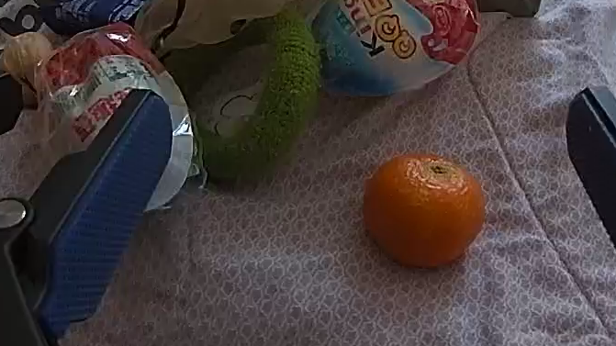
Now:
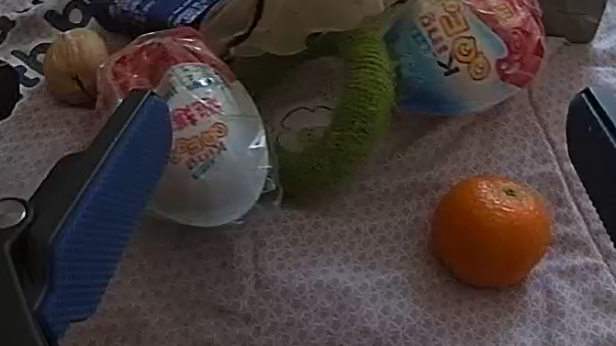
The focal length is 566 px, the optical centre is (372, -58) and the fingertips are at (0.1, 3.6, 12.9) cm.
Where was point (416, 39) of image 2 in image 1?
[340, 21]
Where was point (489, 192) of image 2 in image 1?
[415, 170]
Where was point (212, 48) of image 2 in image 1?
[142, 41]
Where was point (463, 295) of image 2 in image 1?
[397, 274]
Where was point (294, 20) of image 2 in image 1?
[219, 10]
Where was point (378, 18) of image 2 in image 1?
[302, 2]
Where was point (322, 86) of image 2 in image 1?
[260, 74]
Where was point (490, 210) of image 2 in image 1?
[416, 188]
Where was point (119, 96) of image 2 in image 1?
[51, 92]
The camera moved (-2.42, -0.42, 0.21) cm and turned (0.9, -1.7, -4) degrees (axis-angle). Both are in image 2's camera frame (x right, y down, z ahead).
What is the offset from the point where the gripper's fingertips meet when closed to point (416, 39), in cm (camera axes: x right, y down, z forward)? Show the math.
In image 1: (340, 21)
Lens distortion: small
Without the rotation = (340, 21) rotated by (-0.9, 1.7, 4) degrees = (351, 28)
Parallax in x = 351 − 416 = -65 px
Pixels from centre = 351 − 372 = -21 px
Depth = (focal length × move right − pixels from centre × move ahead) ÷ parallax = (566 × (-2.42) − (-21) × 0.21) ÷ (-65) = (-1369.72 − (-4.41)) ÷ (-65) = -1365.31 ÷ (-65) = 21.0 cm
Right of the camera = (x − centre x) × depth ÷ focal length = (416 − 372) × 21.0 ÷ 566 = 1.6 cm
Down from the camera = (y − centre y) × depth ÷ focal length = (39 − (-58)) × 21.0 ÷ 566 = 3.6 cm
Offset = (right, down, depth) − fingertips = (1.6, 3.6, 21.0) − (0.1, 3.6, 12.9) = (1.5, 0.0, 8.1) cm
Would closing now pinch that exact spot? no
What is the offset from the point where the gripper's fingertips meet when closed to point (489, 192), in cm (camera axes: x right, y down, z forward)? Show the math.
In image 1: (415, 170)
Lens distortion: too large to triangulate
Depth by eye ≈ 16.9 cm
Right of the camera ≈ 3.8 cm
Down from the camera ≈ 8.2 cm
Offset = (right, down, depth) − fingertips = (3.8, 8.2, 16.9) − (0.1, 3.6, 12.9) = (3.7, 4.6, 4.0) cm
Would closing now pinch that exact spot? no
